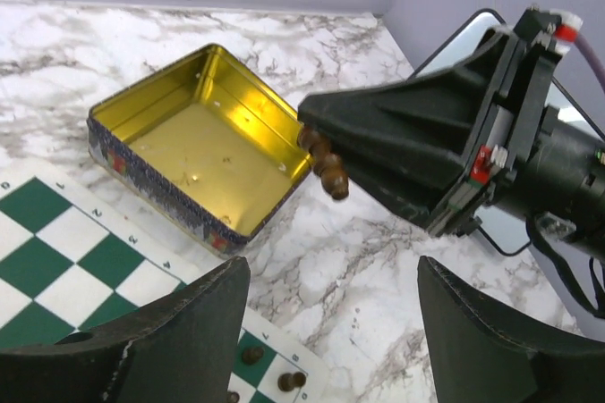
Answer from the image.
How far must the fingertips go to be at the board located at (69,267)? 27.1 centimeters.
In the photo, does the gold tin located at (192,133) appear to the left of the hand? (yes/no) Yes.
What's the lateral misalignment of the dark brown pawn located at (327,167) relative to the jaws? Left by 0.3 centimeters.
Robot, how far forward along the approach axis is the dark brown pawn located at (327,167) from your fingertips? 4.9 centimeters.
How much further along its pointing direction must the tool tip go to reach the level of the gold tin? 25.4 centimeters.
